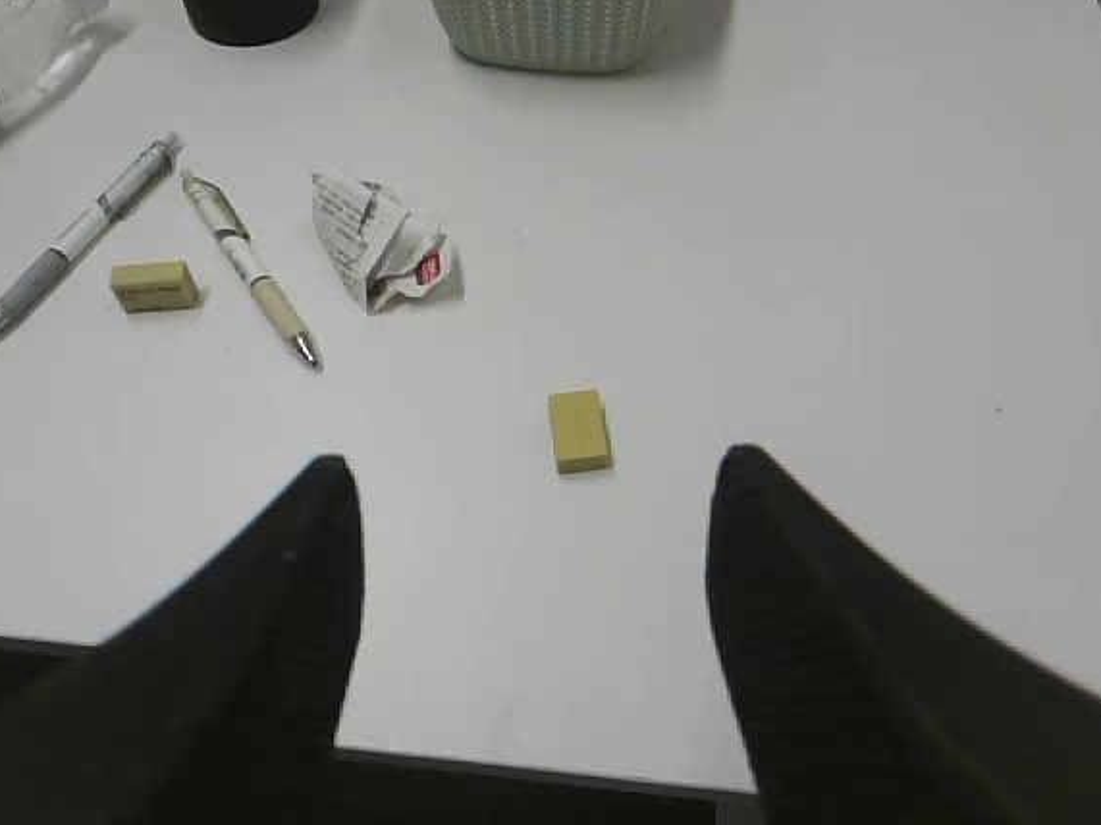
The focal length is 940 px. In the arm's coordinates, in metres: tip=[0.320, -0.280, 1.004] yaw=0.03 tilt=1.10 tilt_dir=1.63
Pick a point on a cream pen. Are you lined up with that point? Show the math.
Cream pen: at (251, 272)
Where the gripper would land, going straight down: below the picture
Error right in the picture ≈ -0.137 m
Error up in the picture ≈ 0.239 m
Picture right, in the arm's axes = (cos(yaw), sin(yaw)) = (cos(0.03), sin(0.03)) = (1.000, 0.030)
Picture up, in the arm's axes = (-sin(yaw), cos(yaw)) = (-0.030, 1.000)
Move = error right × picture right + error up × picture up = -0.137 × (1.000, 0.030) + 0.239 × (-0.030, 1.000) = (-0.144, 0.235) m
Target = tip + move = (0.320, -0.280) + (-0.144, 0.235) = (0.176, -0.045) m
Length of the move = √((-0.144)² + 0.235²) = 0.276 m
Lined up (within 0.02 m)? 0.276 ≥ 0.02, so no
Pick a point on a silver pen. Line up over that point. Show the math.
Silver pen: at (83, 238)
Where the gripper would land, going straight down: below the picture
Error right in the picture ≈ -0.221 m
Error up in the picture ≈ 0.265 m
Picture right, in the arm's axes = (cos(yaw), sin(yaw)) = (cos(0.03), sin(0.03)) = (1.000, 0.030)
Picture up, in the arm's axes = (-sin(yaw), cos(yaw)) = (-0.030, 1.000)
Move = error right × picture right + error up × picture up = -0.221 × (1.000, 0.030) + 0.265 × (-0.030, 1.000) = (-0.229, 0.258) m
Target = tip + move = (0.320, -0.280) + (-0.229, 0.258) = (0.091, -0.022) m
Length of the move = √((-0.229)² + 0.258²) = 0.345 m
Lined up before the move (within 0.02 m)? 0.345 ≥ 0.02, so no
